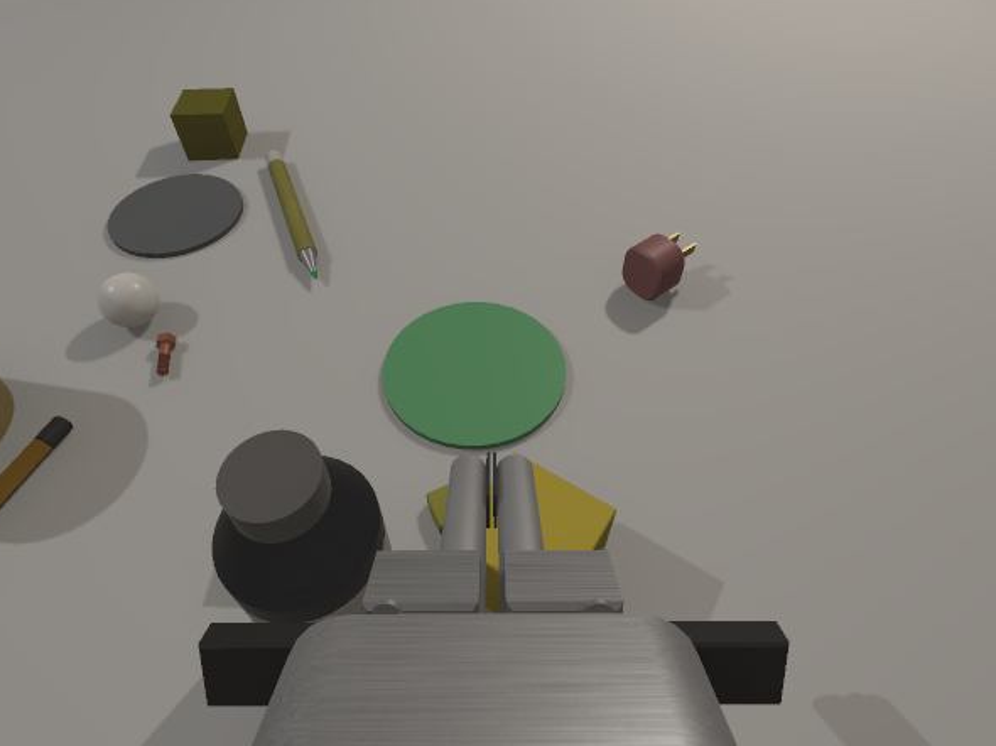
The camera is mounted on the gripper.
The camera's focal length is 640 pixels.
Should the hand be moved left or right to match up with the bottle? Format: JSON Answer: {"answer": "left"}
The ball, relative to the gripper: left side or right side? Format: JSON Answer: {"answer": "left"}
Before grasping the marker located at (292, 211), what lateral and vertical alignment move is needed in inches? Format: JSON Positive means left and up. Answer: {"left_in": 5.2, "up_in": 2.1}
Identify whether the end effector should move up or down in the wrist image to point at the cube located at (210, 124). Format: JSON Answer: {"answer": "up"}
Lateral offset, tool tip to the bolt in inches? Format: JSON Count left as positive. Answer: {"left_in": 7.1}
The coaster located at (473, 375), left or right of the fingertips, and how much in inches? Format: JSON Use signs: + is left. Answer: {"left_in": 0.4}
